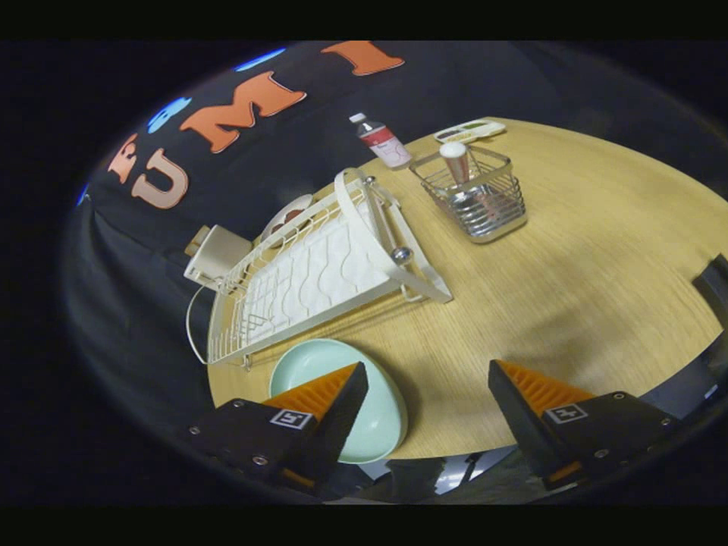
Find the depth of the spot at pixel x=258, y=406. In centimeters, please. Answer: 8.0cm
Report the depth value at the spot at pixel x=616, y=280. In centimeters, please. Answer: 11.7cm
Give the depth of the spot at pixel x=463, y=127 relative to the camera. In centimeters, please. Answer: 42.3cm
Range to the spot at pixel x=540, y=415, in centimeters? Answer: 6.0cm
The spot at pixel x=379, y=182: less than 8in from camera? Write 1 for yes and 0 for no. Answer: 0
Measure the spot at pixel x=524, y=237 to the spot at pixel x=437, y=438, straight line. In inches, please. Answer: 8.7in
